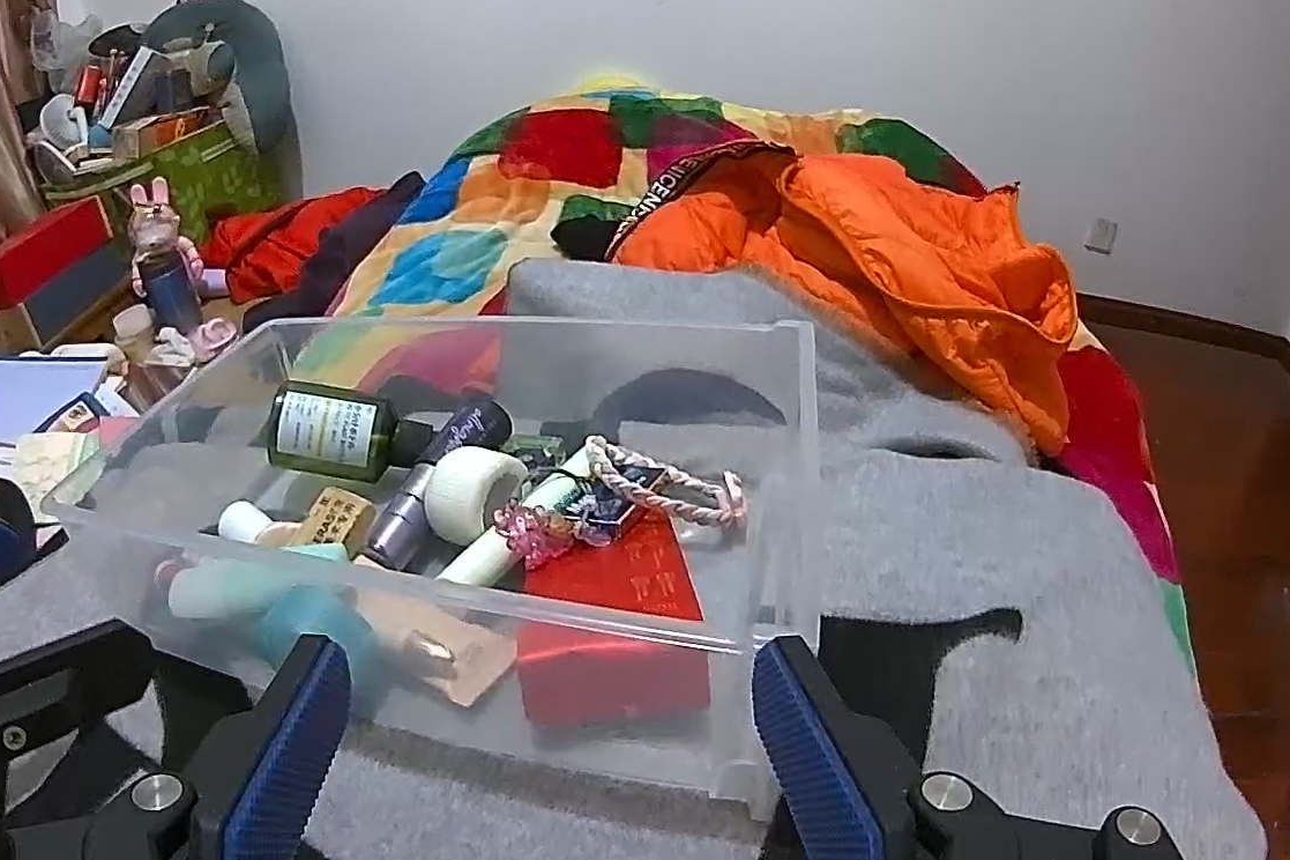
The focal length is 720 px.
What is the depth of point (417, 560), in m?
0.283
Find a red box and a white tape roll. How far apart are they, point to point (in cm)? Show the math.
Red box: pixel (68, 232), depth ≈ 103.5 cm
White tape roll: pixel (472, 482), depth ≈ 26.3 cm
Difference across the image ≈ 94.6 cm
Depth difference = 103.5 - 26.3 = 77.2 cm
Distance = √(difference across the image² + depth difference²) = √(94.6² + 77.2²) = 122.1 cm
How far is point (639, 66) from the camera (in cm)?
151.7
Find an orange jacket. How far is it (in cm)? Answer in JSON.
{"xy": [934, 274], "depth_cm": 43.0}
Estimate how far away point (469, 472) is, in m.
0.266
